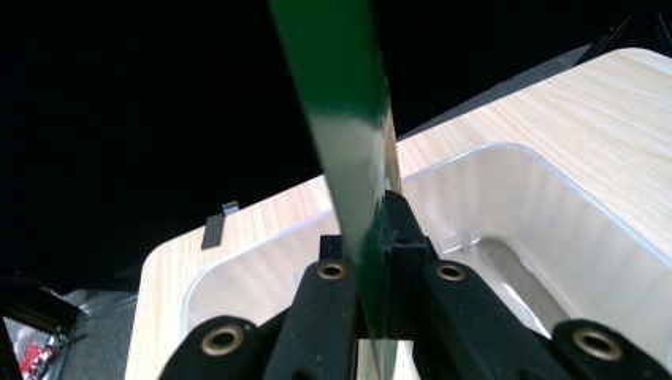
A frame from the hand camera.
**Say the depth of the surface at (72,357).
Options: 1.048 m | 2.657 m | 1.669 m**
1.048 m

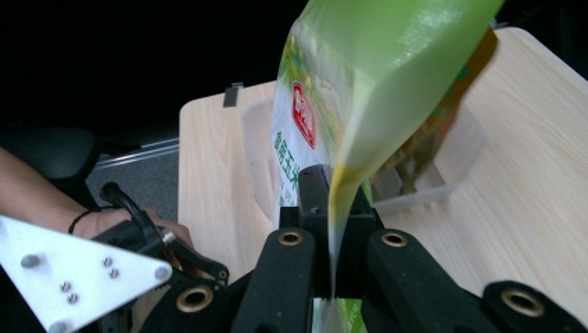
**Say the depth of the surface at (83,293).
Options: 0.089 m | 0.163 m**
0.163 m

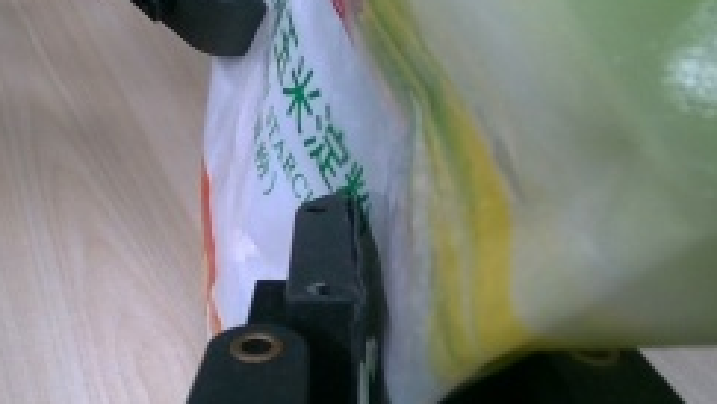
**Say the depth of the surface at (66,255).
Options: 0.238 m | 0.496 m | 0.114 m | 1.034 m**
0.238 m

